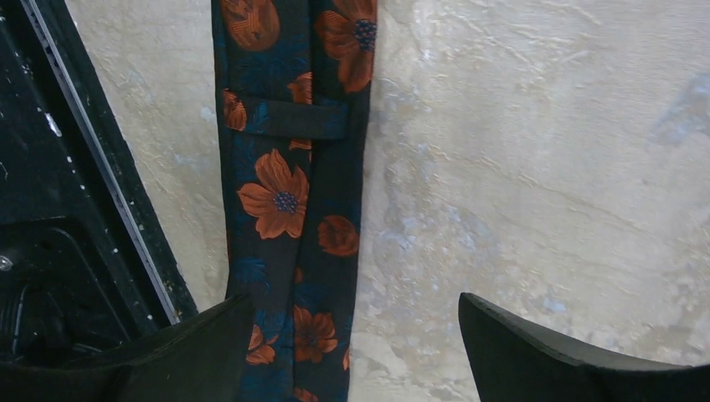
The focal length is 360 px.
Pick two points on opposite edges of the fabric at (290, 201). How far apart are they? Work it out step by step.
True size ~ 6.1 cm
Endpoints: (224, 201), (360, 201)
Size in the image = 360 - 224 = 136 px
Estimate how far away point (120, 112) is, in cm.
15.8
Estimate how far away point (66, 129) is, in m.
0.159
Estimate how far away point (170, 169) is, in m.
0.171
